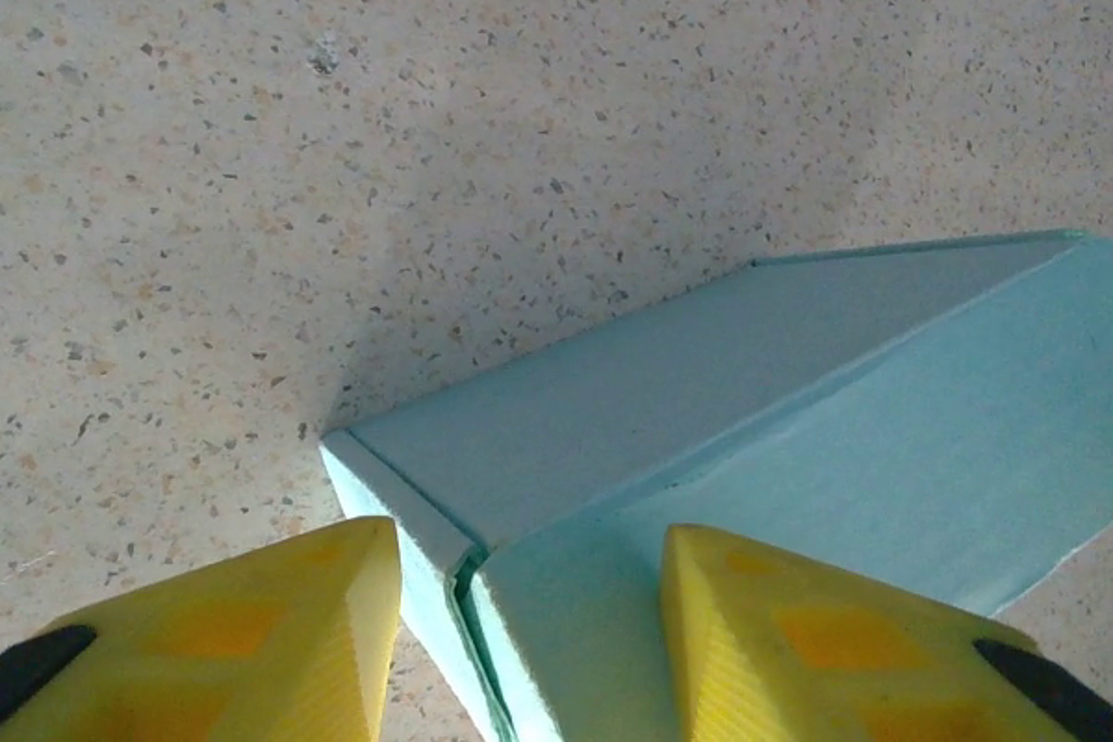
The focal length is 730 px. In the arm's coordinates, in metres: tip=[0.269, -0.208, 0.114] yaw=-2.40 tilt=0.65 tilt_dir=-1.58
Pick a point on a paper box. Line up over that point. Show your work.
Paper box: pixel (893, 412)
Going straight down, the gripper lands at: (527, 559)
Error right in the picture ≈ 0.064 m
Error up in the picture ≈ 0.014 m
Picture right, in the arm's axes = (cos(yaw), sin(yaw)) = (cos(-2.40), sin(-2.40)) = (-0.737, -0.675)
Picture up, in the arm's axes = (-sin(yaw), cos(yaw)) = (0.675, -0.737)
Move = error right × picture right + error up × picture up = 0.064 × (-0.737, -0.675) + 0.014 × (0.675, -0.737) = (-0.038, -0.054) m
Target = tip + move = (0.269, -0.208) + (-0.038, -0.054) = (0.231, -0.262) m
Length of the move = √((-0.038)² + (-0.054)²) = 0.066 m
Lined up already (within 0.02 m)? 0.066 ≥ 0.02, so no
